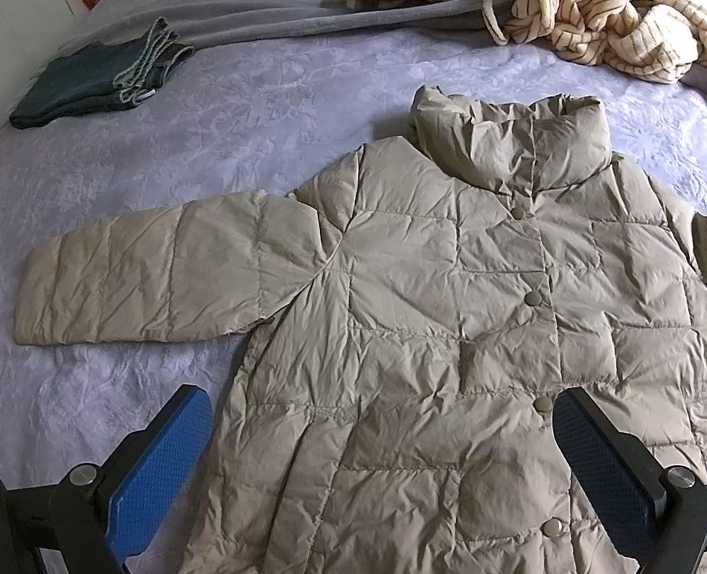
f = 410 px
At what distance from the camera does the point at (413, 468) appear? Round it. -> 29cm
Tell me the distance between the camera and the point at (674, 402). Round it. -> 27cm
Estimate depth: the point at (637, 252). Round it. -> 35cm
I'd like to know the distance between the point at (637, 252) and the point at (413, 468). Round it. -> 31cm
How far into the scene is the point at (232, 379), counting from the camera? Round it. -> 38cm
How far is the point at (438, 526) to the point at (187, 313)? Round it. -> 29cm
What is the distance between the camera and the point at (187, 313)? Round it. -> 38cm
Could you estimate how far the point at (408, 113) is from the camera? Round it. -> 50cm
